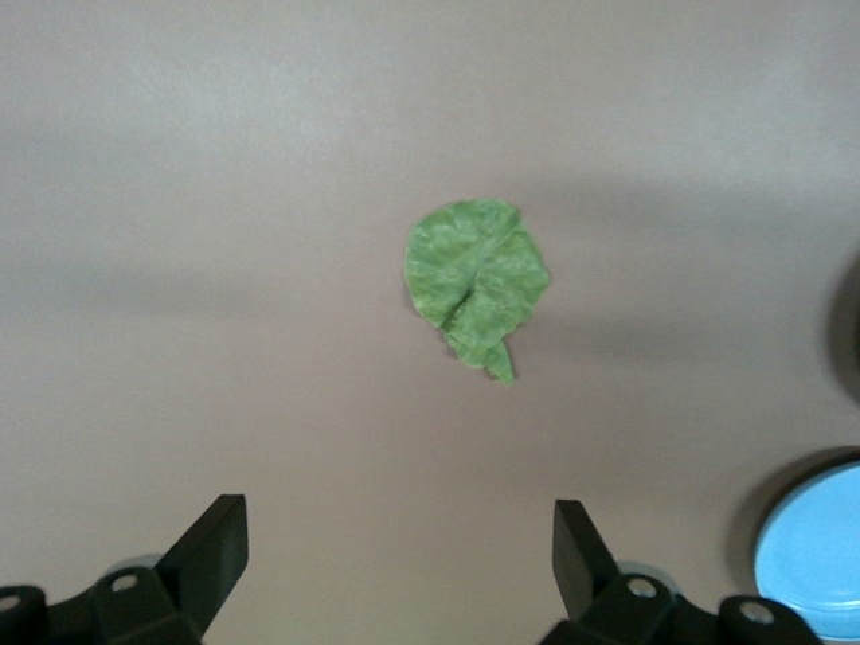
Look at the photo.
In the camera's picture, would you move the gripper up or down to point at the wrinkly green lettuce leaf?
Up

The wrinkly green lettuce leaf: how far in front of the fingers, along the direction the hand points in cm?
Approximately 25.1 centimeters

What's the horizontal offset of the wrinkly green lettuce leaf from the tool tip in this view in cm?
Right by 4.3 centimeters

